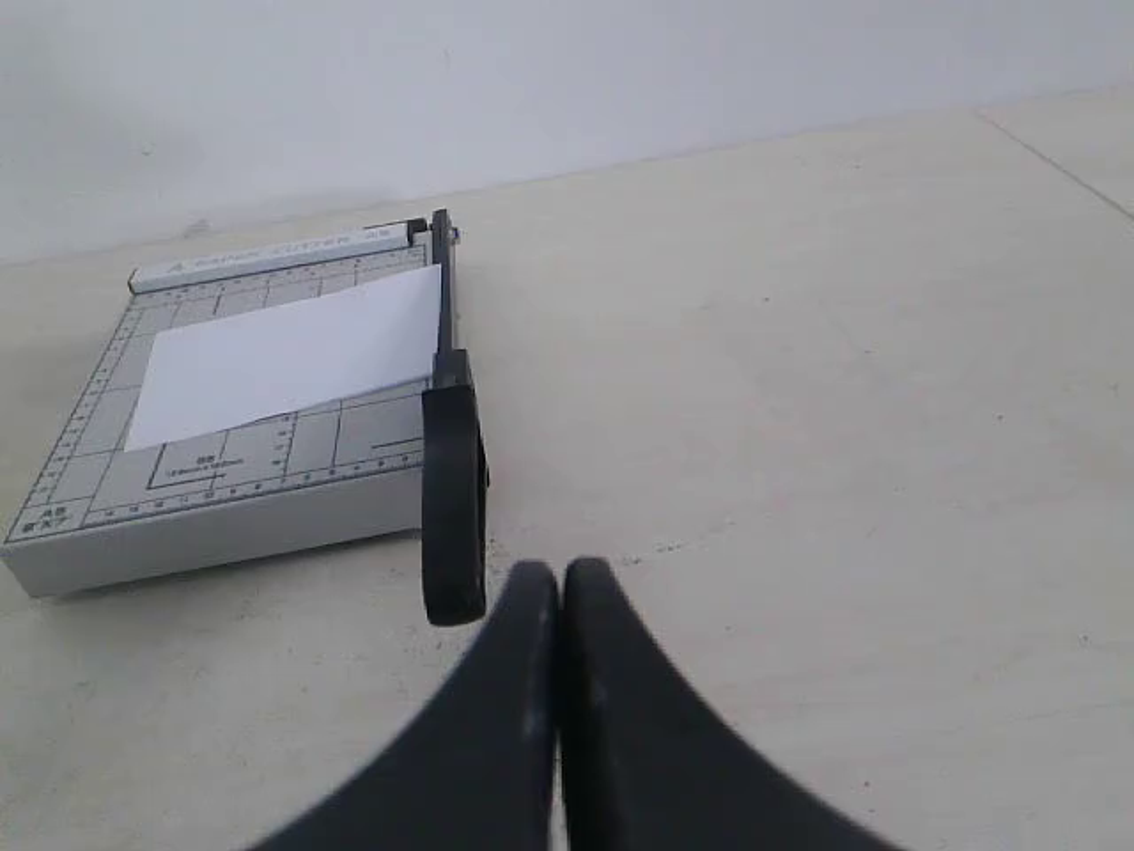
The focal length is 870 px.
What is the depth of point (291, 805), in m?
0.286
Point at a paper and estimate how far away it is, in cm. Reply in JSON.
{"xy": [284, 353], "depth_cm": 44.0}
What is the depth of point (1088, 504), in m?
0.341
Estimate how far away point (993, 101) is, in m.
0.657
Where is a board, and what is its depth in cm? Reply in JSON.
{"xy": [213, 515], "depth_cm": 35.2}
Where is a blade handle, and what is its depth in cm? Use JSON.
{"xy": [452, 500], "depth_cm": 28.2}
